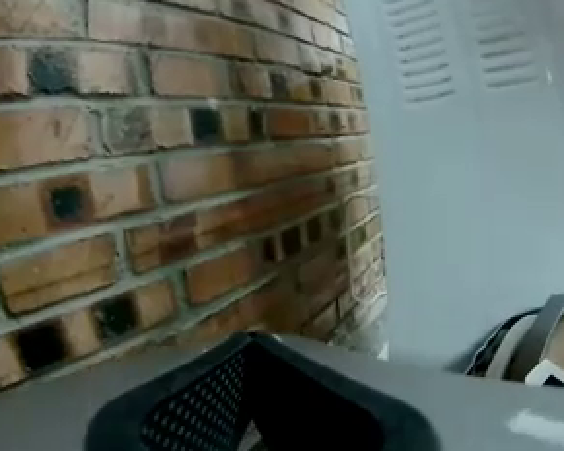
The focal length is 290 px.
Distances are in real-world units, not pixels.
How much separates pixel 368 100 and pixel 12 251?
1.240 ft

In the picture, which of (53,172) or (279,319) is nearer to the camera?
(53,172)

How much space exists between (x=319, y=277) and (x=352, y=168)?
0.246 m

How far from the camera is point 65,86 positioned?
0.663 ft

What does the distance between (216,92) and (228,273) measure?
22.9 centimetres

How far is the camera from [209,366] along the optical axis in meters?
0.084

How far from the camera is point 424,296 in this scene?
1.095 ft

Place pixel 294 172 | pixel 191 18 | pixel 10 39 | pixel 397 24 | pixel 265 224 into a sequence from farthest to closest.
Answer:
pixel 294 172
pixel 265 224
pixel 191 18
pixel 397 24
pixel 10 39

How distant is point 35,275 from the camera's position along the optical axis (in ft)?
0.651

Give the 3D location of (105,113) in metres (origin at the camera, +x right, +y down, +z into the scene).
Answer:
(-0.166, -0.104, 0.236)

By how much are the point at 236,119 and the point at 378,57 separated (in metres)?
0.190

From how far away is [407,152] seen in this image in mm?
302

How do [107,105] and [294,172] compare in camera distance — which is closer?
[107,105]

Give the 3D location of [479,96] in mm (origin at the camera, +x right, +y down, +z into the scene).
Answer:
(192, -117, 241)

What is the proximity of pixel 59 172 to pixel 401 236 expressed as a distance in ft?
1.167

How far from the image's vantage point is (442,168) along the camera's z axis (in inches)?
11.21

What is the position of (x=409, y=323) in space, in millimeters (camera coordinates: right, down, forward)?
(158, 123, 353)

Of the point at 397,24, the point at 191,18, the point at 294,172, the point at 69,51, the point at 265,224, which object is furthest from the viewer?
the point at 294,172

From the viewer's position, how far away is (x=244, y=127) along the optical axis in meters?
0.375

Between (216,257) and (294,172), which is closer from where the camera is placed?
(216,257)

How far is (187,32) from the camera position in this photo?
296mm

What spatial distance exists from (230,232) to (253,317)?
12.6 cm

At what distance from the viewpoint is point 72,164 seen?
0.714 ft
